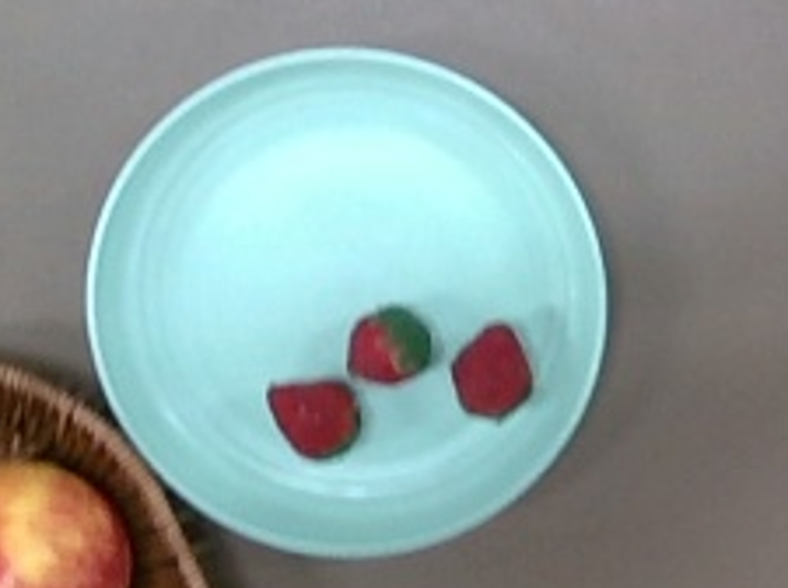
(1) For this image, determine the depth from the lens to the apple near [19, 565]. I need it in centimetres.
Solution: ~48.7 centimetres.
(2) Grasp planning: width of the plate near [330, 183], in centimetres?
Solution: ~19.7 centimetres.
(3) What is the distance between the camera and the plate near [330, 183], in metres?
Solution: ~0.534 metres.
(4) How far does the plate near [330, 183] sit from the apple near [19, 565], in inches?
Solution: ~7.1 inches.
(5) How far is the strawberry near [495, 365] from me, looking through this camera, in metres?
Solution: ~0.522 metres.
